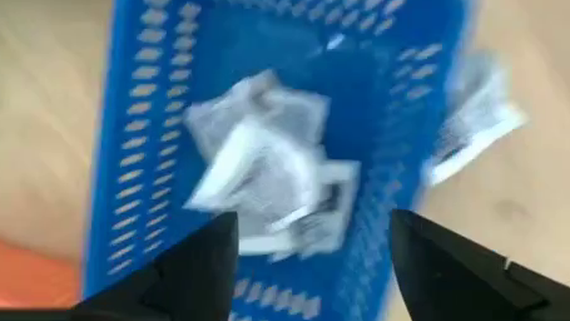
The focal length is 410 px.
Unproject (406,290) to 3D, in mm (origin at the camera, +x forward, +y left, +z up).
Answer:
(95, -28, -30)

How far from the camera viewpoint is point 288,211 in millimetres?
168

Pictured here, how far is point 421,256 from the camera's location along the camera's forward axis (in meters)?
0.087

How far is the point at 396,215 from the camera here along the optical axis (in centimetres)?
10.3

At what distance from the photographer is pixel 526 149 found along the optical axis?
0.587 ft

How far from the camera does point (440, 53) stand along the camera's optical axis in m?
0.128

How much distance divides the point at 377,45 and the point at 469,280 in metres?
0.125

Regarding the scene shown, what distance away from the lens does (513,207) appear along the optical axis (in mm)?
184

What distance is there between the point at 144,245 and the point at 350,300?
0.096 metres

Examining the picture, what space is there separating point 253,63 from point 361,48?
0.048 metres

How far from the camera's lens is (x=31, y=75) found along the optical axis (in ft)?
0.659

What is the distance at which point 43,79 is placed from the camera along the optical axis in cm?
20.0

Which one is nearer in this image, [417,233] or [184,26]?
[417,233]

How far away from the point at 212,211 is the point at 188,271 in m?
0.132

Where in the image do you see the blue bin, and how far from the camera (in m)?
(159,117), 0.170 m

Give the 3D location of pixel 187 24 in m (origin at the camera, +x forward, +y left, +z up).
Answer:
(0.171, 0.042, 0.058)

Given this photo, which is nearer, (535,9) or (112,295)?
(112,295)

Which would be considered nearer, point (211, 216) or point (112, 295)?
point (112, 295)
